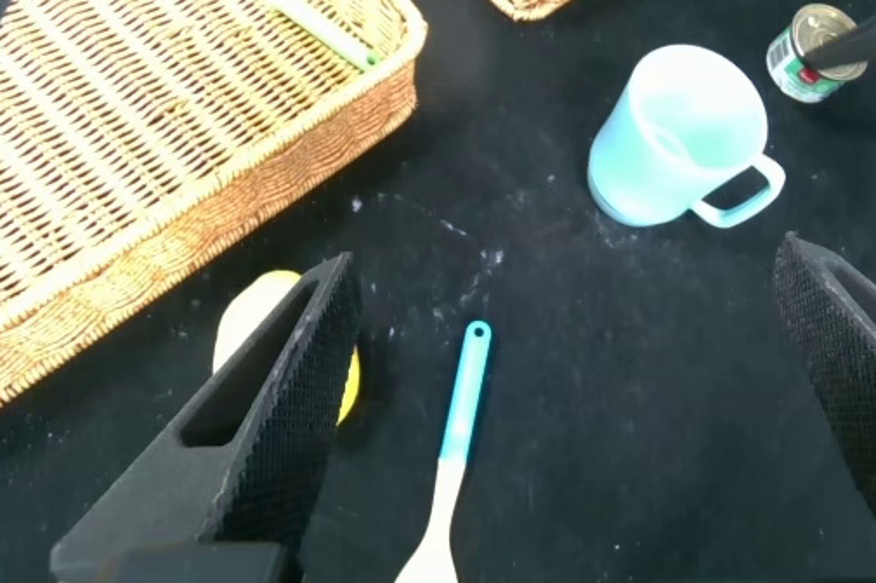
- The mug lands on which side, left or right, if the image is flipped side-to-side?
- Left
- Cropping in from just one edge, from which edge, bottom or top, would the blue handle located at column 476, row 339 survive longer than the mug?
- Top
- To keep a tool well away from the blue handle, on which side of the mug should it wait, left or right in the image?
- Right
- Which of the mug or the blue handle leaves more empty space between itself and the bottom of the image?
- The mug
